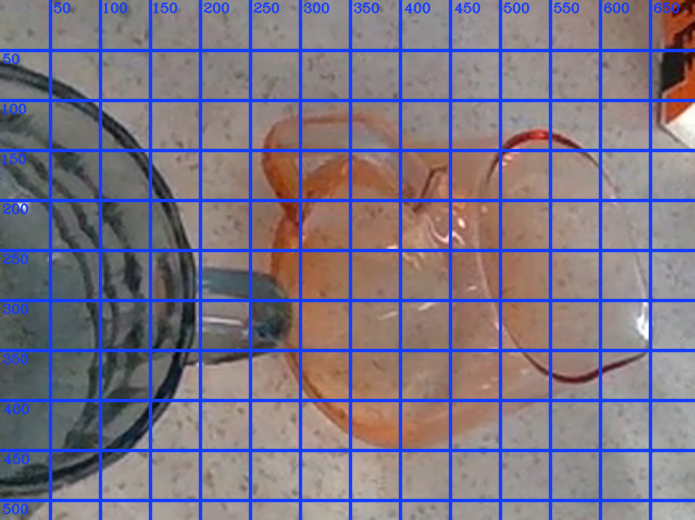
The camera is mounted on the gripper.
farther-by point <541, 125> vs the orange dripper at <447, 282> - 16.4 cm.
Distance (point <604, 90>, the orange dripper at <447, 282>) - 24.1 cm.
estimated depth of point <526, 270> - 28.6 cm.
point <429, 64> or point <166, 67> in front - Point <166, 67>.
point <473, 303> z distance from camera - 27.0 cm.
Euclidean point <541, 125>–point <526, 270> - 16.8 cm.
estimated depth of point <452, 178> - 27.6 cm.
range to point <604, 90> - 47.9 cm.
